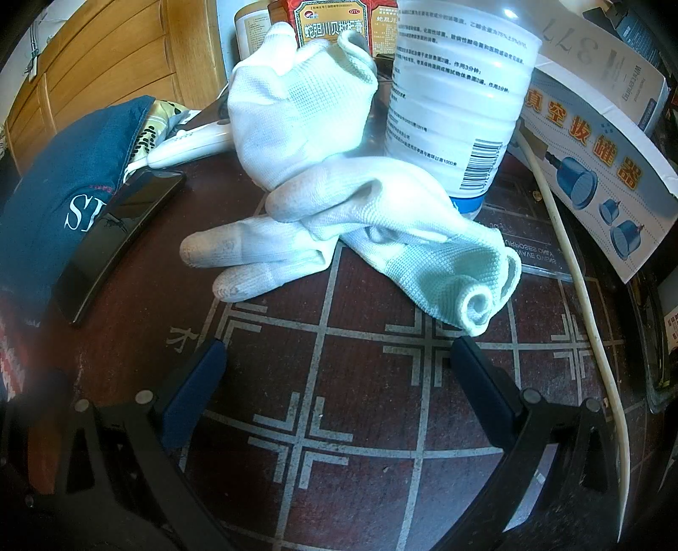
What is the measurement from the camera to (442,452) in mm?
83

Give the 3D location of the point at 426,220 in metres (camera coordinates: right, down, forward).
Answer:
(0.035, -0.020, 0.098)

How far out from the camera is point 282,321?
119mm

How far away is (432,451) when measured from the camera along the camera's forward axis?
0.276 ft

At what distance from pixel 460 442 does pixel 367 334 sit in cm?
6.6

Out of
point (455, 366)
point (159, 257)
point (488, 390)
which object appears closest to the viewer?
point (488, 390)

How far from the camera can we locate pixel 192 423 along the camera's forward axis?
7.1cm

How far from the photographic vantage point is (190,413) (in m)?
0.07

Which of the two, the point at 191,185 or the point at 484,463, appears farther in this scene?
the point at 191,185

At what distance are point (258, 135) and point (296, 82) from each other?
33mm

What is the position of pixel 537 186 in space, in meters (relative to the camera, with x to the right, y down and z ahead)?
(0.197, -0.085, 0.192)

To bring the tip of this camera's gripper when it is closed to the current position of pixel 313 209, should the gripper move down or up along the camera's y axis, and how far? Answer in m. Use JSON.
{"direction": "up", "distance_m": 0.061}

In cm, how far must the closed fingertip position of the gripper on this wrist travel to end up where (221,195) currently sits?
13.1

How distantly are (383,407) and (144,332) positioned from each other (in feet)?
0.42

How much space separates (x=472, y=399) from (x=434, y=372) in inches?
0.95

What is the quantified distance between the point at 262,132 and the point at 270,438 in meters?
0.13

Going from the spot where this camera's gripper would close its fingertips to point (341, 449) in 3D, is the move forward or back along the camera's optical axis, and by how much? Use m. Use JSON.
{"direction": "back", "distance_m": 0.043}

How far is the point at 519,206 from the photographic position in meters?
0.17

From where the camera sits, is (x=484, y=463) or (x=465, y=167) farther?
(x=465, y=167)

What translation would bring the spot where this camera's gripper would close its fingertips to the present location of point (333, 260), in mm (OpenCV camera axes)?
(-3, -42, 9)

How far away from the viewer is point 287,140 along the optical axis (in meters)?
0.10

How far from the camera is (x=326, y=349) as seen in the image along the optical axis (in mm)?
111

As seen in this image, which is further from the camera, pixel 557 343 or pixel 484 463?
pixel 557 343

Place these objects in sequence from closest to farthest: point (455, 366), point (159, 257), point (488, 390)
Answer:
point (488, 390) < point (455, 366) < point (159, 257)

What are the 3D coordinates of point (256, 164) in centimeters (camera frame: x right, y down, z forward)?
(-3.6, -4.8, 10.6)

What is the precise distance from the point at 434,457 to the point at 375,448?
26mm

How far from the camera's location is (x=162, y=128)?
28.8 centimetres
